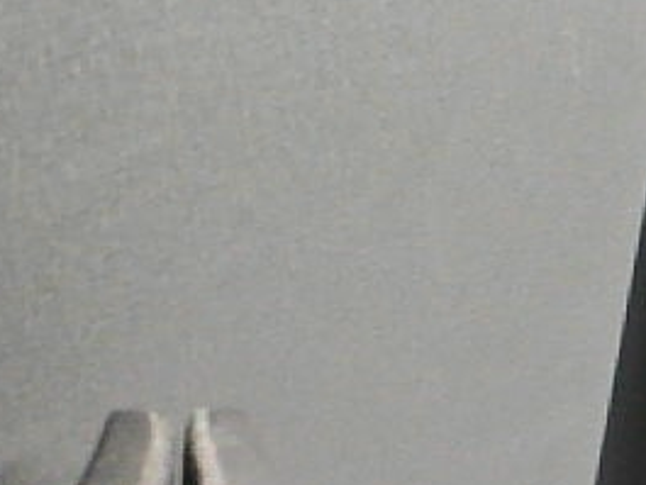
Operator: Which sits further from the lens, the spot at pixel column 176, row 374 or the spot at pixel column 393, row 359?
A: the spot at pixel column 176, row 374 B: the spot at pixel column 393, row 359
Robot: B
Operator: checking depth order, the spot at pixel column 447, row 71 or the spot at pixel column 608, row 86 nearer the camera?
A: the spot at pixel column 608, row 86 B: the spot at pixel column 447, row 71
Robot: B
Operator: Next, the distance between the spot at pixel column 176, row 374 and the spot at pixel column 393, row 359.
A: 0.046 metres B: 0.023 metres C: 0.091 metres
Robot: A
